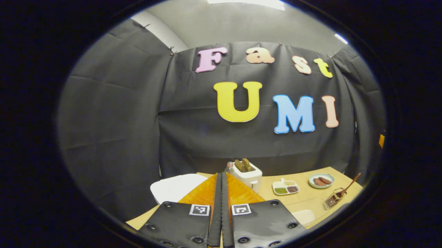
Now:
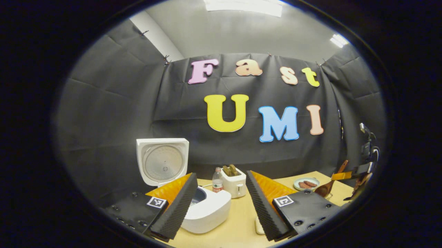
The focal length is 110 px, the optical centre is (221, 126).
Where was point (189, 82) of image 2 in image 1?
[196, 70]
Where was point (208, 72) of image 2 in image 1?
[217, 60]
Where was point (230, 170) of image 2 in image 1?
[243, 165]
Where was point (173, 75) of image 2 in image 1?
[179, 64]
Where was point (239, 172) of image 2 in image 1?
[253, 167]
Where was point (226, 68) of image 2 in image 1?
[235, 56]
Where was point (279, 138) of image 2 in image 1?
[294, 130]
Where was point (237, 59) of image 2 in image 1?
[247, 47]
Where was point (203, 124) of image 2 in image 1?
[213, 114]
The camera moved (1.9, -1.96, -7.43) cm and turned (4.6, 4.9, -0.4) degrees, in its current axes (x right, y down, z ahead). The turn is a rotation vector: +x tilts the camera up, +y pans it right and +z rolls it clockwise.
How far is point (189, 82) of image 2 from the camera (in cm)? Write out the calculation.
Same point in image 1: (196, 70)
Lens distortion: too large to triangulate
Estimated depth ≈ 97.8 cm
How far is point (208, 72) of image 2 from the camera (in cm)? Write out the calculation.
Same point in image 1: (217, 60)
Lens distortion: too large to triangulate
Estimated depth ≈ 96.8 cm
